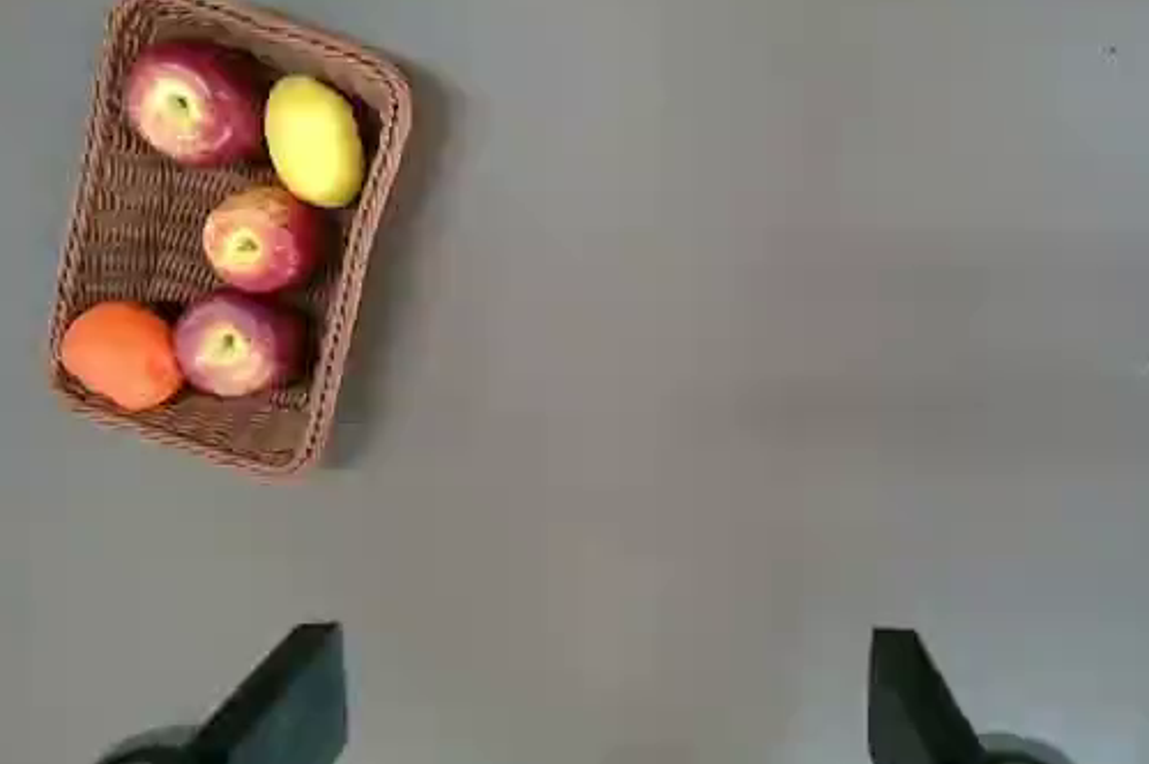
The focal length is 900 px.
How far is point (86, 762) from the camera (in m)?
0.741
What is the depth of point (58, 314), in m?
0.595
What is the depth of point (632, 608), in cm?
69.7
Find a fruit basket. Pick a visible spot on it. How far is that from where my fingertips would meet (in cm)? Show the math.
Where the fingertips would meet: at (612, 640), depth ~ 15.6 cm
Fruit basket: at (132, 247), depth ~ 61.5 cm
Ahead = object depth - fingertip depth = 61.5 - 15.6 = 45.9 cm
Right of the fingertips ~ -35.8 cm
Down from the fingertips ~ -12.3 cm
Total distance = sqrt(ahead**2 + right**2 + down**2) = sqrt(45.9**2 + (-35.8)**2 + (-12.3)**2) = 59.5 cm
